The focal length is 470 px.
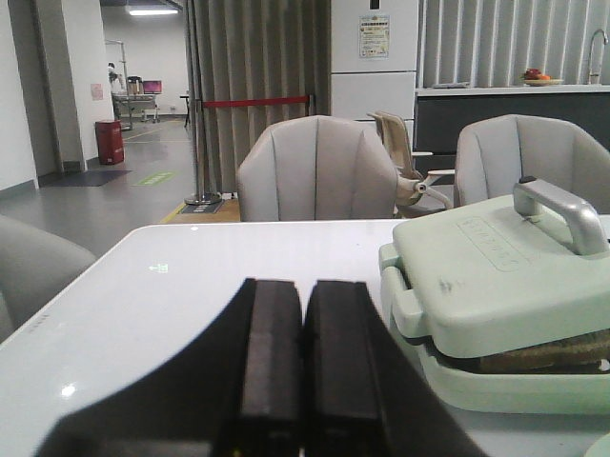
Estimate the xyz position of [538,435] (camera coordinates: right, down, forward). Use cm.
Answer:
(18.4, 17.9, 37.4)

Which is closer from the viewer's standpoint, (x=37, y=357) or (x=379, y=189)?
(x=37, y=357)

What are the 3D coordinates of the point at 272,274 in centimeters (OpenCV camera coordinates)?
(-5.0, 9.8, 70.4)

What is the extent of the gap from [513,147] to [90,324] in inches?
48.88

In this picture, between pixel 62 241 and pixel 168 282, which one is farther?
pixel 62 241

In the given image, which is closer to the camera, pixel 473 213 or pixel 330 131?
pixel 473 213

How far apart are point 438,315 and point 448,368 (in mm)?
40

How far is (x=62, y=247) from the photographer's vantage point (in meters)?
0.76

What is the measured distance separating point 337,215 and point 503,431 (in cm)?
112.6

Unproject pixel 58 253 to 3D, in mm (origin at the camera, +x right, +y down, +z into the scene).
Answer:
(-387, 70, 743)

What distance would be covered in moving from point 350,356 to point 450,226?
1.514 feet

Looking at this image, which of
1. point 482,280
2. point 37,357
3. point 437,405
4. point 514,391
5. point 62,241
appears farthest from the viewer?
point 62,241

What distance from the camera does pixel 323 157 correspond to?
4.930 feet

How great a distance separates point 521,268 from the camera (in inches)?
15.43

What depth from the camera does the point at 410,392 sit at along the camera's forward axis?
0.08 metres

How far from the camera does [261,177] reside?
4.735ft

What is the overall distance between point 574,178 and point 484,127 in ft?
0.95

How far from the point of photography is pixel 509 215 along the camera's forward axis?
1.633ft

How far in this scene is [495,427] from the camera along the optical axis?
38.4 cm

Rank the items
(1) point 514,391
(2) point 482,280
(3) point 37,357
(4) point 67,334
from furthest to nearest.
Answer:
(4) point 67,334
(3) point 37,357
(2) point 482,280
(1) point 514,391

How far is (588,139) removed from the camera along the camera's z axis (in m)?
1.34

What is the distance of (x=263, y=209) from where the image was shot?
1.46m

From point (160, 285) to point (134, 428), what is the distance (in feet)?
2.11
